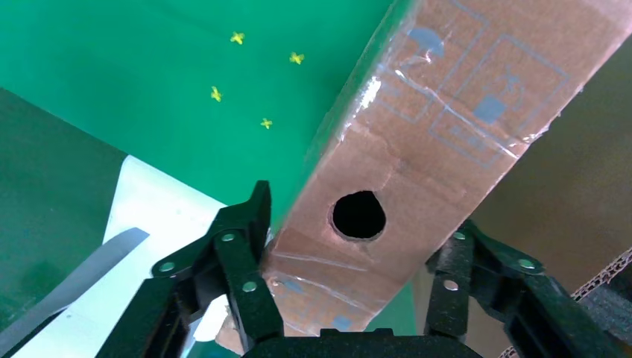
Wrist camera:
Distance from camera: which is greater, the point at x=183, y=197 or the point at x=238, y=77?
a) the point at x=238, y=77 b) the point at x=183, y=197

b

how far away is the point at x=94, y=140 from the camera in this shot
a) 8.9 cm b) 4.2 cm c) 40.1 cm d) 18.9 cm

c

Is the point at x=151, y=26 more than 60 cm from where the picture was taken?
a) No b) Yes

a

Tell me how far into the scene the point at x=350, y=20 sits, measured from the camera.
a) 47.1 cm b) 28.8 cm

b

does the camera sit more than 20 cm from the point at x=161, y=47
a) No b) Yes

b

Please give distance of the point at x=161, y=47 from the point at x=183, y=197.
a) 36.0 cm b) 17.8 cm

b

What is the distance between the camera and the point at x=50, y=104?
a) 38.5 cm b) 19.8 cm

a

